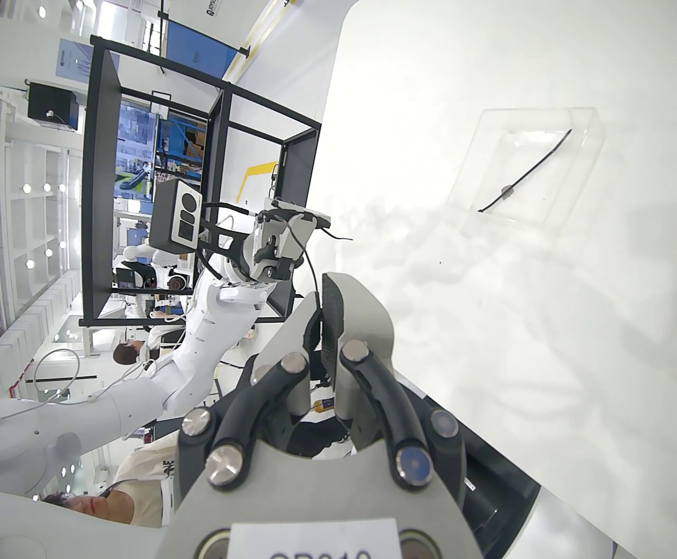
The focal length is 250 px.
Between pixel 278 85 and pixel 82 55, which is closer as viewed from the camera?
pixel 278 85

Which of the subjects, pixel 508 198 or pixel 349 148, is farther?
pixel 349 148

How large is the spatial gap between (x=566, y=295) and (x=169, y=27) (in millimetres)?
5324

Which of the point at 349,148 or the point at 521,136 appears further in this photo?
the point at 349,148

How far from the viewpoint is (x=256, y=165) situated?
300.2 centimetres

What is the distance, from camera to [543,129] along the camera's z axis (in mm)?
218

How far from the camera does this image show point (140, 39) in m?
3.400

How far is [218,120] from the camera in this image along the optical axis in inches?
33.32

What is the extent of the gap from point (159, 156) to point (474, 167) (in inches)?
199.56

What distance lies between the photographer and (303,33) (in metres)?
2.193

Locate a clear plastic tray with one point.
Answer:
(587, 132)

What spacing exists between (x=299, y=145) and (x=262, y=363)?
1.211m

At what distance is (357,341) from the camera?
0.086m

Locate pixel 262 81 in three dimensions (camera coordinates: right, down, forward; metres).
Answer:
(-0.898, -2.620, 3.167)

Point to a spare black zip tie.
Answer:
(529, 172)

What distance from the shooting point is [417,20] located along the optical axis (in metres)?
0.340

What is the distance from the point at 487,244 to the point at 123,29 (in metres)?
5.780

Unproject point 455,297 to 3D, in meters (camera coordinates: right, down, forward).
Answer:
(0.145, 0.021, 0.291)

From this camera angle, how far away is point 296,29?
2335 millimetres
